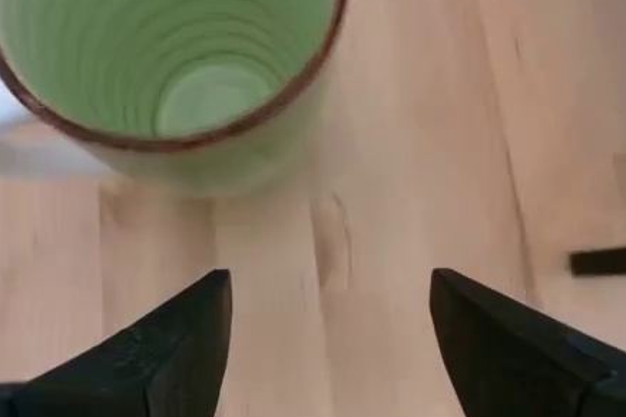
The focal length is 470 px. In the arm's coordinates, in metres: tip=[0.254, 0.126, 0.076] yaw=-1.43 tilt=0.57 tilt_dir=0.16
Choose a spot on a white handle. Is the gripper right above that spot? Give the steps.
White handle: at (33, 155)
Spot straight below the gripper: (320, 295)
Error right in the image ≈ -0.127 m
Error up in the image ≈ 0.060 m
Image right, in the arm's axes = (cos(yaw), sin(yaw)) = (cos(-1.43), sin(-1.43)) = (0.140, -0.990)
Image up, in the arm's axes = (-sin(yaw), cos(yaw)) = (0.990, 0.140)
Move = error right × image right + error up × image up = -0.127 × (0.140, -0.990) + 0.060 × (0.990, 0.140) = (0.042, 0.134) m
Goal = tip + move = (0.254, 0.126) + (0.042, 0.134) = (0.296, 0.260) m
Distance to move = √(0.042² + 0.134²) = 0.140 m
Lined up (within 0.02 m)? 0.140 ≥ 0.02, so no
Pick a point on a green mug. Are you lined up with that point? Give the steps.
Green mug: at (161, 43)
Spot straight below the gripper: (320, 295)
Error right in the image ≈ -0.064 m
Error up in the image ≈ 0.097 m
Image right, in the arm's axes = (cos(yaw), sin(yaw)) = (cos(-1.43), sin(-1.43)) = (0.140, -0.990)
Image up, in the arm's axes = (-sin(yaw), cos(yaw)) = (0.990, 0.140)
Move = error right × image right + error up × image up = -0.064 × (0.140, -0.990) + 0.097 × (0.990, 0.140) = (0.087, 0.077) m
Goal = tip + move = (0.254, 0.126) + (0.087, 0.077) = (0.341, 0.203) m
Distance to move = √(0.087² + 0.077²) = 0.116 m
Lined up (within 0.02 m)? 0.116 ≥ 0.02, so no
